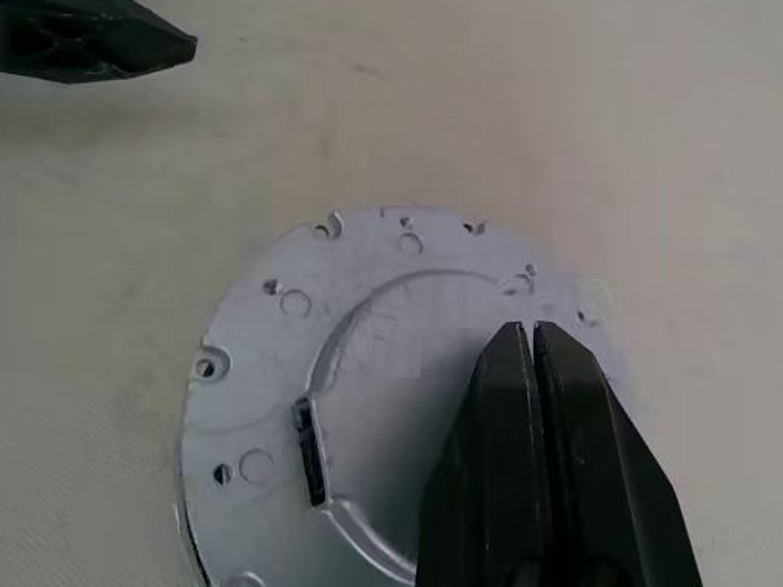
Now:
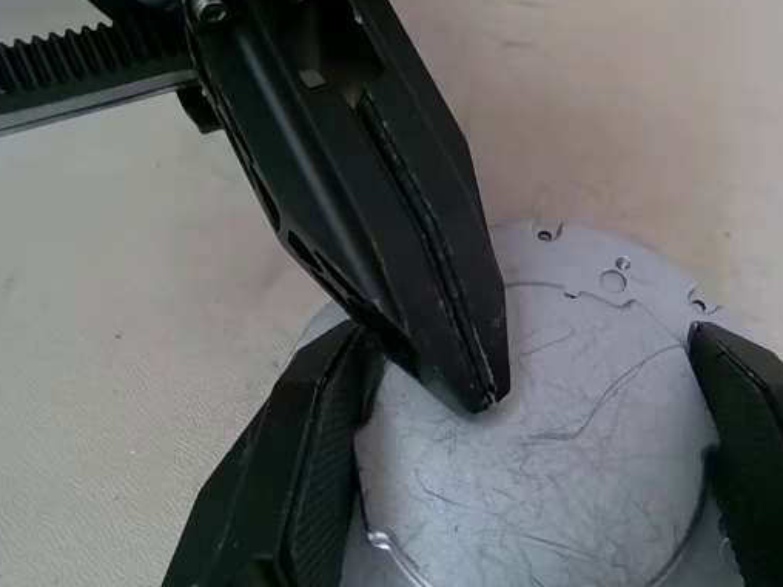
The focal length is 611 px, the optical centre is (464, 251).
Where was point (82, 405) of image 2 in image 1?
out of view
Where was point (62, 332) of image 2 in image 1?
out of view
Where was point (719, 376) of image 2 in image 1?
on the gripper
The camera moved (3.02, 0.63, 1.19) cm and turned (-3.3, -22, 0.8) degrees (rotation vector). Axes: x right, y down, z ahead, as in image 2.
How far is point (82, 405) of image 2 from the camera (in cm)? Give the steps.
Same point in image 1: out of view, so can't triangulate
Estimated depth ≈ 12.1 cm
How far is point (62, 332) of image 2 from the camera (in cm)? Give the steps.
Same point in image 1: out of view, so can't triangulate
Estimated depth ≈ 12.9 cm
